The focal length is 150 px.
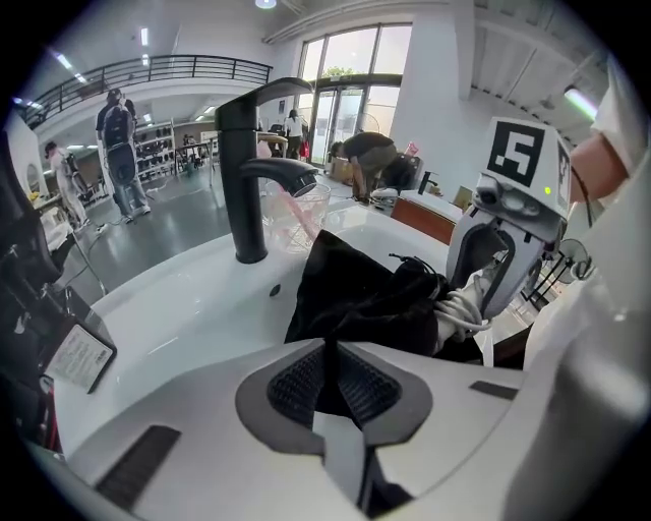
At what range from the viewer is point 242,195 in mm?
138

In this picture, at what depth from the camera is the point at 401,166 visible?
7.172 feet

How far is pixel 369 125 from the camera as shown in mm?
2821

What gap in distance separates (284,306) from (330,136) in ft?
15.765

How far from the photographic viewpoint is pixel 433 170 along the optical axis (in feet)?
7.573

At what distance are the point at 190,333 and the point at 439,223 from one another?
1011mm

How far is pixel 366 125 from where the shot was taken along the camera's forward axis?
2855mm

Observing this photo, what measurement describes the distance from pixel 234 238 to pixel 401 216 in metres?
0.946

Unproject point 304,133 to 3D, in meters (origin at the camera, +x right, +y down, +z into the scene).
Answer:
(-0.648, -3.601, 3.541)

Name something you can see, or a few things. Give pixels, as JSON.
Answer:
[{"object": "bag", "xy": [366, 296]}]

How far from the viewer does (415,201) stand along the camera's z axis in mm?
790

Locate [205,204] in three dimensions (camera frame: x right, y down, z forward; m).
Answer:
(-1.404, -0.673, 1.438)

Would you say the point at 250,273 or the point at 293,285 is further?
the point at 293,285

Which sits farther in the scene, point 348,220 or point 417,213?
point 417,213

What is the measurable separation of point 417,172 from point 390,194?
0.703 m

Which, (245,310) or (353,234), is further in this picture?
(353,234)

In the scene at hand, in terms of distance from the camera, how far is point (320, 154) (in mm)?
3847

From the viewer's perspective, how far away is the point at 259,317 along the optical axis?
18.3 centimetres
